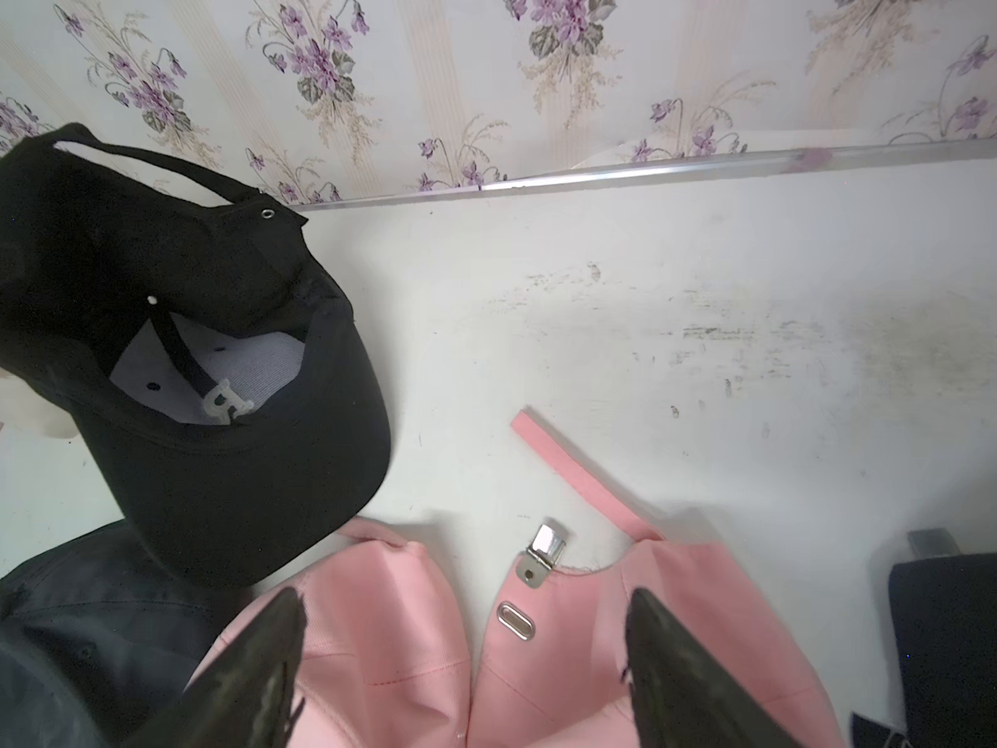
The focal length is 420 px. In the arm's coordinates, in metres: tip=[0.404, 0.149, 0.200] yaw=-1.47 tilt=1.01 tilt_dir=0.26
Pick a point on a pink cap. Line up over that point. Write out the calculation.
Pink cap: pixel (566, 679)
Spot straight below the gripper: (534, 624)
Error right in the picture ≈ 0.016 m
Error up in the picture ≈ -0.025 m
Picture right, in the arm's axes = (cos(yaw), sin(yaw)) = (cos(-1.47), sin(-1.47)) = (0.101, -0.995)
Picture up, in the arm's axes = (-sin(yaw), cos(yaw)) = (0.995, 0.101)
Move = error right · picture right + error up · picture up = 0.016 · (0.101, -0.995) + (-0.025) · (0.995, 0.101) = (-0.023, -0.018) m
Goal = tip + move = (0.404, 0.149) + (-0.023, -0.018) = (0.381, 0.131) m
Distance to move = √((-0.023)² + (-0.018)²) = 0.029 m
Already lined up (within 0.02 m)? 0.029 ≥ 0.02, so no
